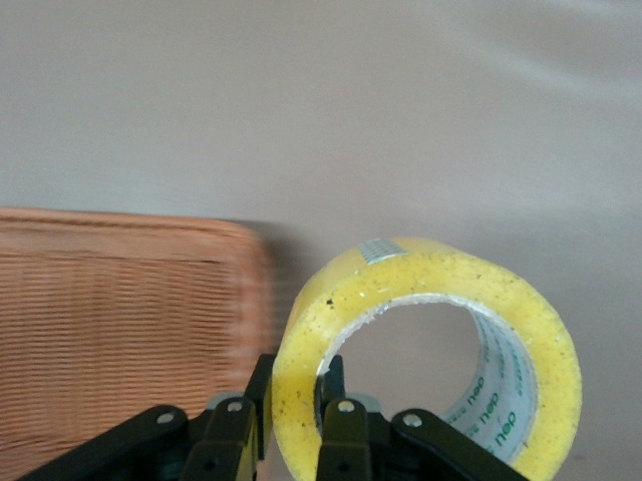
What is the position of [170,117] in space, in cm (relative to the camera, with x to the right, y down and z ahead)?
(-13.3, -10.9, 33.3)

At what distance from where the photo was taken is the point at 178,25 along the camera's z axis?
0.328m

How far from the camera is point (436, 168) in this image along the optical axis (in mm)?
335

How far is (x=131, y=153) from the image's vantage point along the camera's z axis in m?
0.334

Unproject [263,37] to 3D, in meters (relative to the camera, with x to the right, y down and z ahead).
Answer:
(-0.052, -0.177, 0.329)

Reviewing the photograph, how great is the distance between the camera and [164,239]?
291 millimetres

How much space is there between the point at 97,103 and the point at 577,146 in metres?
0.416

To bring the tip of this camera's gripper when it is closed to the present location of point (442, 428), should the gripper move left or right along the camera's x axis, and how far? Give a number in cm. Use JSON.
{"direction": "right", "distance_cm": 4.3}

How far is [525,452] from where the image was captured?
13.6 centimetres

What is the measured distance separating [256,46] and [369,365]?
0.294m

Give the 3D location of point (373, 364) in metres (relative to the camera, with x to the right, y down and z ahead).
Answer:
(0.044, 0.107, 0.346)

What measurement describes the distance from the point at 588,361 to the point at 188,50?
0.445m

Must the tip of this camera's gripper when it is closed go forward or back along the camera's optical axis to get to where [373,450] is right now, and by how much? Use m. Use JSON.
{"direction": "back", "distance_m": 0.057}

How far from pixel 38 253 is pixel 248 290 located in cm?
19.8

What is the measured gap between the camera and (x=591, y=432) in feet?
1.146

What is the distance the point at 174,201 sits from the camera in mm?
336

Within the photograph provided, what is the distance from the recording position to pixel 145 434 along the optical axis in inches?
4.07

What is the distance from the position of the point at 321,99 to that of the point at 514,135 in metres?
0.169

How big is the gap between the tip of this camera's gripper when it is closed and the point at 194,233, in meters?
0.154

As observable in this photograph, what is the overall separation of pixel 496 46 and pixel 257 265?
27.2cm

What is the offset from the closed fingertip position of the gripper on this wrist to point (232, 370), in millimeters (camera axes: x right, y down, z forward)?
(-70, 47, 174)

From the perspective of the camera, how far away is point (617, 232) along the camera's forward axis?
13.33 inches
